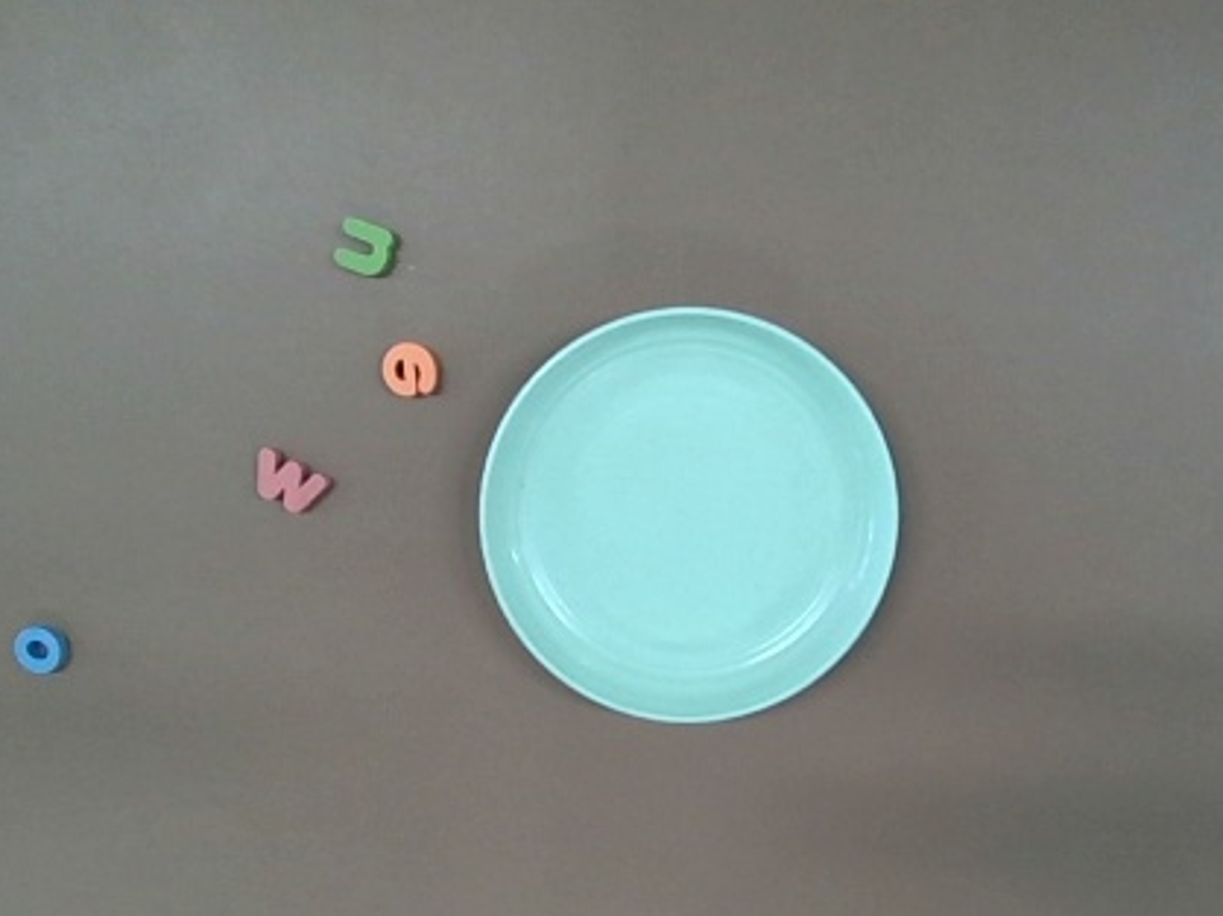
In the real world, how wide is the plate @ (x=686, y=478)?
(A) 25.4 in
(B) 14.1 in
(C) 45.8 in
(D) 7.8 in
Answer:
D
